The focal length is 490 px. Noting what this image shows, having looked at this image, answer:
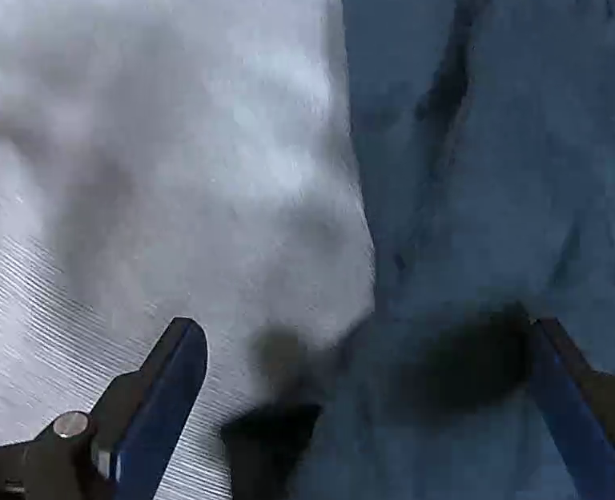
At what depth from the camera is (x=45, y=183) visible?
0.137 m

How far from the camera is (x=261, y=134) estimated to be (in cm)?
16.5

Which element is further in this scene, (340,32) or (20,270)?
(340,32)

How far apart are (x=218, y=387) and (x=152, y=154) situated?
75mm

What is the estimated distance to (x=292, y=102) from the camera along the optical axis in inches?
6.80

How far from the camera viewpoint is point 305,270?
154mm

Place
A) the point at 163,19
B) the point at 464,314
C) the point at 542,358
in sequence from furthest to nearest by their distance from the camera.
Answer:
the point at 163,19
the point at 464,314
the point at 542,358

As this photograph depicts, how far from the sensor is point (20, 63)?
0.481ft

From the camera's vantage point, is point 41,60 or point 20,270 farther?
point 41,60

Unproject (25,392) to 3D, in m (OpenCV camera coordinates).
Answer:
(-0.081, 0.042, 0.120)

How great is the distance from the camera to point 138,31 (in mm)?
164

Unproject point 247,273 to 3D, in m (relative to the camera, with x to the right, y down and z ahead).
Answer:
(-0.018, 0.007, 0.148)

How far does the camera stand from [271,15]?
0.602ft

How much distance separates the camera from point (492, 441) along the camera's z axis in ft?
0.385

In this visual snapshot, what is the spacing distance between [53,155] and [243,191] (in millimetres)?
64

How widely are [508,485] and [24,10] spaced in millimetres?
229

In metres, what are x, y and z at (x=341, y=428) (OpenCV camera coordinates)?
(0.008, 0.046, 0.122)

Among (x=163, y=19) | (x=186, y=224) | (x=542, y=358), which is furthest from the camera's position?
(x=163, y=19)

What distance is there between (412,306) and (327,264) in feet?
0.123

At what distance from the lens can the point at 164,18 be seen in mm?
169

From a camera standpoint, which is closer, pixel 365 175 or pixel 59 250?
pixel 59 250

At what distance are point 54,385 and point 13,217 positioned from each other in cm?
5.1

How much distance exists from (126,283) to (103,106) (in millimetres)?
61
